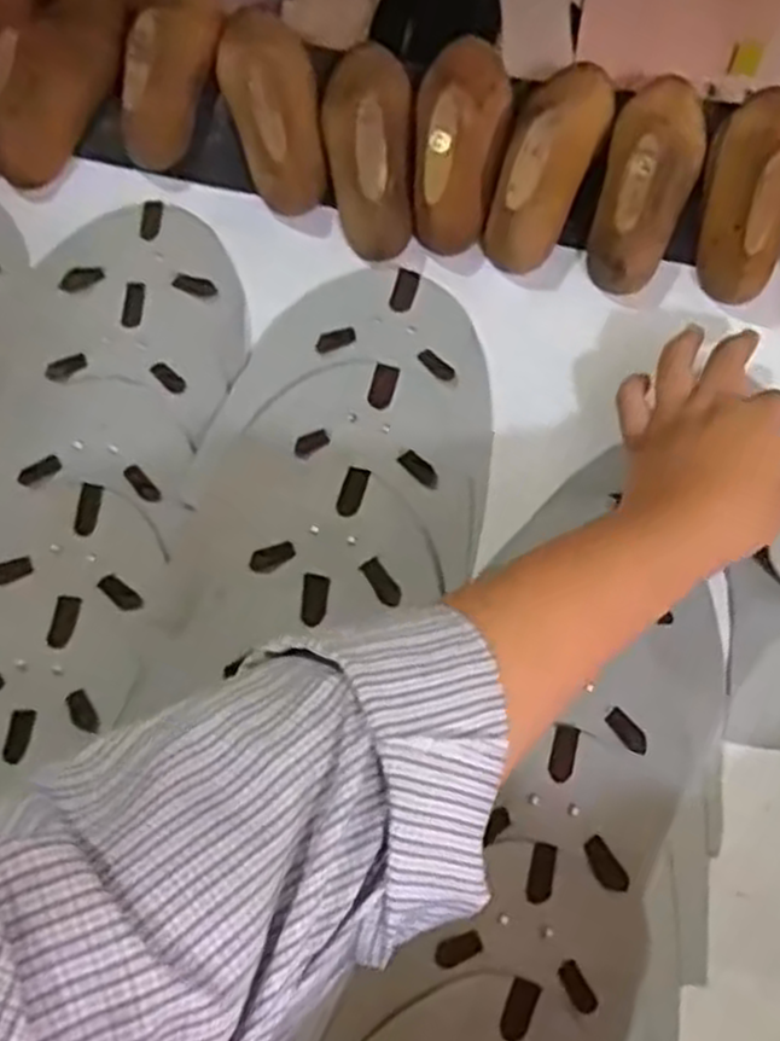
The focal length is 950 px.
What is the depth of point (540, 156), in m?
0.49
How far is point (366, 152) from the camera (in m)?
0.50
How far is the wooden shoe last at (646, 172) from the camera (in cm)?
51.4
